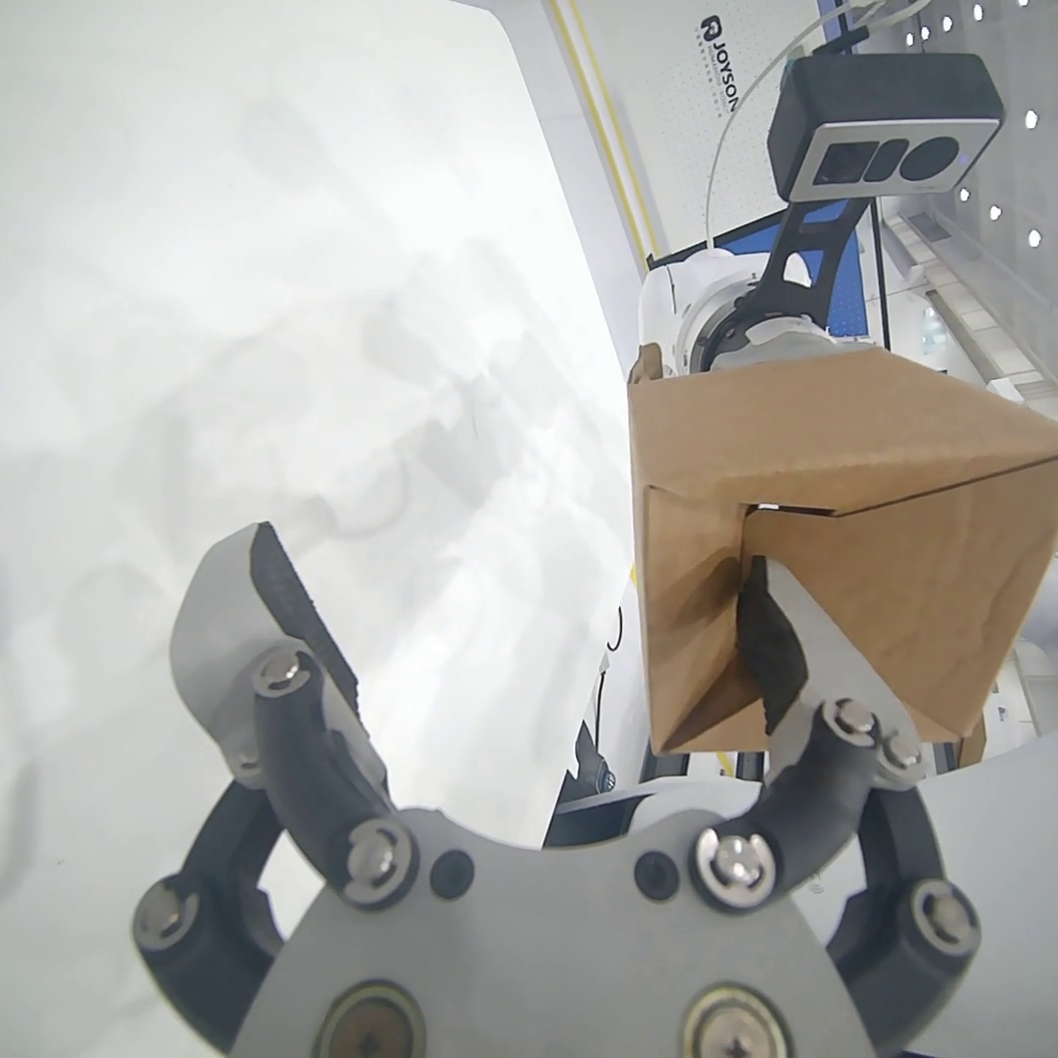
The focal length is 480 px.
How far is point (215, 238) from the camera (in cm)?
21.4
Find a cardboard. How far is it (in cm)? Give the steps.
Location: (930, 497)
Edges: (636, 549), (1056, 544)
Apparent size = sqrt((1056 - 636)^2 + (549 - 544)^2) = 420 px
Actual size ≈ 8.2 cm
Distance = focal length * actual size / apparent size = 480 * 8.2 / 420 = 9.4 cm
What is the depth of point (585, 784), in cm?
89.4
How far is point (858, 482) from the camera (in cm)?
9.2
